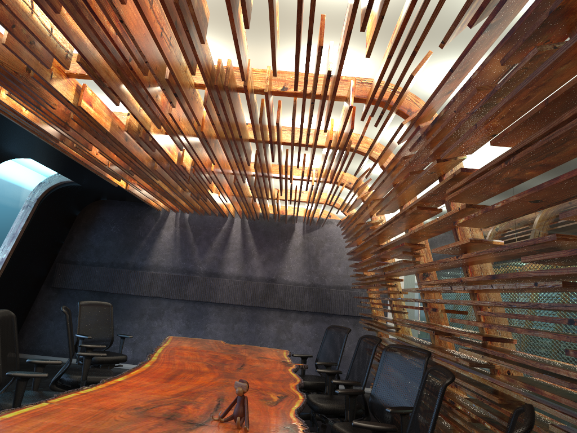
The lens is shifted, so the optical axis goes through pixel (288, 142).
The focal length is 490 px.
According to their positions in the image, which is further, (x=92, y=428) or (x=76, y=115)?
(x=76, y=115)

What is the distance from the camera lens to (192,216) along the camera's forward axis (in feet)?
32.6

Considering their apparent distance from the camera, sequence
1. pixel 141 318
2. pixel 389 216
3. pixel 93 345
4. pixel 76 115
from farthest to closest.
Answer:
pixel 389 216
pixel 141 318
pixel 93 345
pixel 76 115

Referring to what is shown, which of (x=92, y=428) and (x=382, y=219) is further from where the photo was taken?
(x=382, y=219)

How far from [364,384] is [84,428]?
311 cm

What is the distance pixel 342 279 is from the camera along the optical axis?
9.58m

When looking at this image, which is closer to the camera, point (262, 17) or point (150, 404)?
point (150, 404)

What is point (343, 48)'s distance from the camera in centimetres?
279

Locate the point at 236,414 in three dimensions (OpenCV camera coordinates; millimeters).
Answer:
(-303, 1581, 2877)

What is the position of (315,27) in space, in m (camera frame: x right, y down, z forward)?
(0.21, -0.89, 3.84)

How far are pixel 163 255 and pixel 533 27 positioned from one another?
890cm

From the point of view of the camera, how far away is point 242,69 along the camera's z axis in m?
3.15

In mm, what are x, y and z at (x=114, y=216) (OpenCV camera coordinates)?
(-3488, 1493, 9916)

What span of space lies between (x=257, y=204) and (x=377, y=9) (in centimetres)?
686

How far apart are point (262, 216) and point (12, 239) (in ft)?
14.5

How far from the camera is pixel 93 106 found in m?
4.39

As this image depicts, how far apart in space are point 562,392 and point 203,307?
791 cm

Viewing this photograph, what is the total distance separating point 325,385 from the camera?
601 centimetres

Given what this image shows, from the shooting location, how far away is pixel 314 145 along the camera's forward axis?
4598mm

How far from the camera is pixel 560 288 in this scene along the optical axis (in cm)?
213

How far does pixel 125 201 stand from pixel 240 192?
12.2 ft

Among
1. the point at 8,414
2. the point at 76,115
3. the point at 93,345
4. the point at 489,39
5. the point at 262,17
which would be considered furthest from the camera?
the point at 93,345

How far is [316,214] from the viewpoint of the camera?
32.6ft
